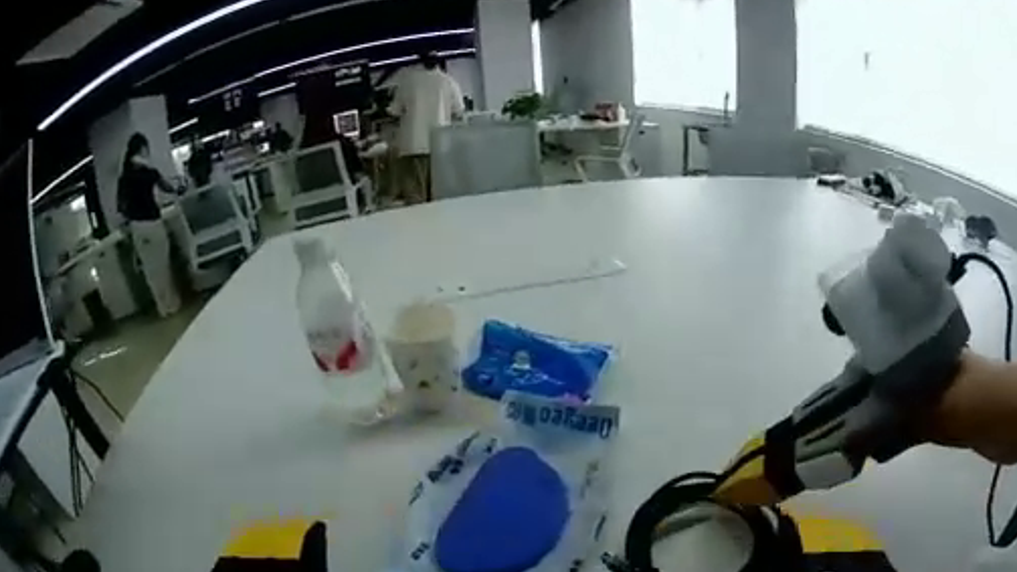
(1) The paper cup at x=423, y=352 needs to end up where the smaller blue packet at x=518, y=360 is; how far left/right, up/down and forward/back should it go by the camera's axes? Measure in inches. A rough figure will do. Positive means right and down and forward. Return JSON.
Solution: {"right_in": 3, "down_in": 0, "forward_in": 3}
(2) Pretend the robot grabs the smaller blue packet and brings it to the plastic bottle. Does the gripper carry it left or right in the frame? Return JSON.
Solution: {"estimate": "left"}
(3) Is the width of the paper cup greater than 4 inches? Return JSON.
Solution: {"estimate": false}
